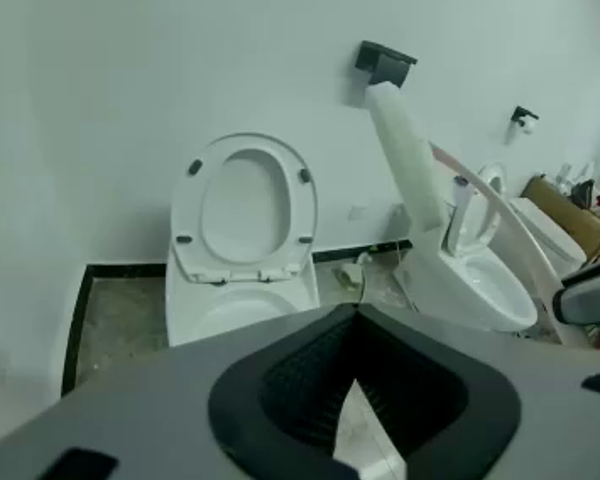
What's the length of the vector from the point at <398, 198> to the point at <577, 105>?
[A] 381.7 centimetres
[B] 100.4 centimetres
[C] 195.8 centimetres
[C] 195.8 centimetres
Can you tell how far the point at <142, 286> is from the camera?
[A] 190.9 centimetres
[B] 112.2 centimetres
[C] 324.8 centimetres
[B] 112.2 centimetres
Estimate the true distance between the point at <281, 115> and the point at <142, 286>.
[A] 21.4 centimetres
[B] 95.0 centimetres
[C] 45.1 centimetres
[B] 95.0 centimetres
